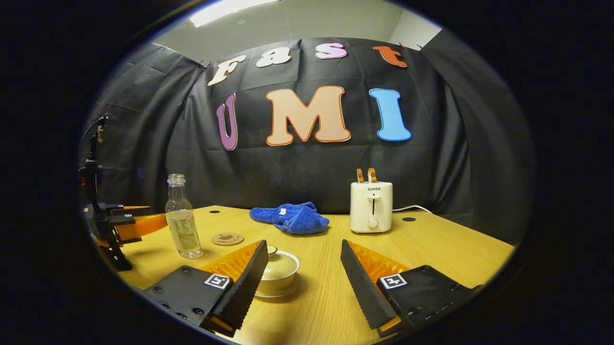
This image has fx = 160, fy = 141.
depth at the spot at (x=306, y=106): 0.684 m.
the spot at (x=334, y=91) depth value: 0.654 m.
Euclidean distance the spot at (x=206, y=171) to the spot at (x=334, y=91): 0.889 m.
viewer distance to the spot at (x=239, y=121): 0.751 m.
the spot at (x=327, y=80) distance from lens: 0.661 m.
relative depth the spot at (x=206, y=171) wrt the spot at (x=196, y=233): 0.548 m.
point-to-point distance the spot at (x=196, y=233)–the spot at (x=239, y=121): 0.711 m.
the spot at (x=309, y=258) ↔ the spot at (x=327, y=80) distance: 0.863 m.
